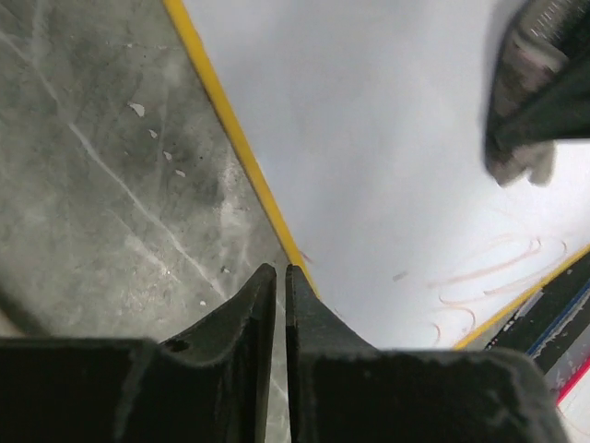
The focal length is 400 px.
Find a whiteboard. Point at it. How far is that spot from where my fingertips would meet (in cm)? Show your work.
Where the fingertips would meet: pixel (280, 271), depth ≈ 14.9 cm
Whiteboard: pixel (348, 80), depth ≈ 18.2 cm
Ahead = object depth − fingertip depth = 18.2 − 14.9 = 3.3 cm
Right of the fingertips ≈ 3.0 cm
Down from the fingertips ≈ -8.3 cm
Total distance = √(ahead² + right² + down²) = √(3.3² + 3.0² + (-8.3)²) = 9.4 cm
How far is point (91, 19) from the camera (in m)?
0.134
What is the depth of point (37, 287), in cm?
16.0
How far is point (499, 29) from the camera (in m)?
0.205
